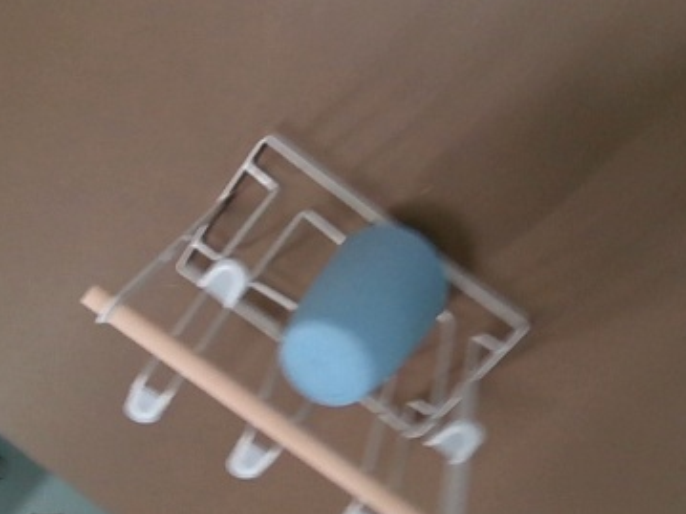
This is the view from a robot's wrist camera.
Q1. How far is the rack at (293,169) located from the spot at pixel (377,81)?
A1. about 8.7 cm

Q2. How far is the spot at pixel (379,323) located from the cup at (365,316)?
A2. about 0.9 cm

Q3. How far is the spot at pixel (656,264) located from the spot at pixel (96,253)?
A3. about 41.4 cm

